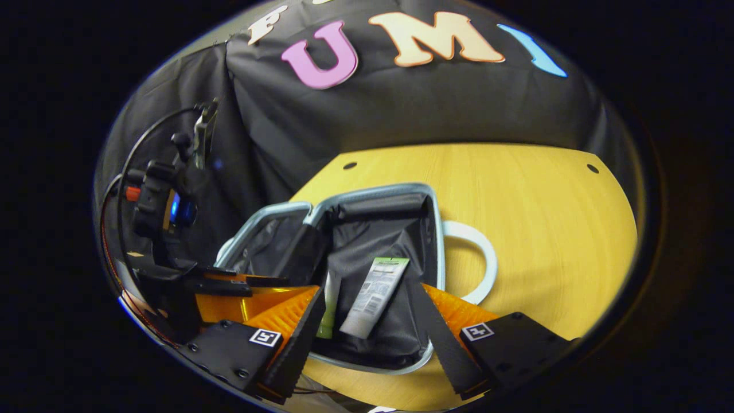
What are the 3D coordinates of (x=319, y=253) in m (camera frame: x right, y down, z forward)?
(-0.088, 0.085, 0.318)

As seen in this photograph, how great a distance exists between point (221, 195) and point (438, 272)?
1.015m

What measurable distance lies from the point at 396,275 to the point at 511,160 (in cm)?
49.5

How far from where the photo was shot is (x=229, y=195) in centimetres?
76.9

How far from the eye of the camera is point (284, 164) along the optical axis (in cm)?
86.3

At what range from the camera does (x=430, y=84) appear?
405 millimetres

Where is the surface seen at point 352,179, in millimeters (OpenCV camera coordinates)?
(-48, -122, 588)

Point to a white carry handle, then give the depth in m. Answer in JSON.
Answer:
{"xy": [475, 258], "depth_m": 0.249}

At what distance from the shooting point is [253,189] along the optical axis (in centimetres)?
82.9

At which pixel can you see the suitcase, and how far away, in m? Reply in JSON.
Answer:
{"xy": [390, 187], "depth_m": 0.335}

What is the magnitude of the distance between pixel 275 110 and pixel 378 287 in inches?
33.71

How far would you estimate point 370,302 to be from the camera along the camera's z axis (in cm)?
21.8

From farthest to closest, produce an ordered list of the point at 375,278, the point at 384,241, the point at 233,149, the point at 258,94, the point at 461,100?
the point at 233,149 → the point at 258,94 → the point at 461,100 → the point at 384,241 → the point at 375,278

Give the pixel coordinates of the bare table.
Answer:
(544, 218)

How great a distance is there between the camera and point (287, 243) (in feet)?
1.166

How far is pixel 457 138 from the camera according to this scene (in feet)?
1.743

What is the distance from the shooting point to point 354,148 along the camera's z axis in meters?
0.709

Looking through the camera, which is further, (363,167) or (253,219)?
(363,167)

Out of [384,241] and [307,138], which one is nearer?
[384,241]

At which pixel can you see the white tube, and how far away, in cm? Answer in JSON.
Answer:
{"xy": [375, 296], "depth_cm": 22.3}

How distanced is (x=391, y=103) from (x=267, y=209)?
54.0cm
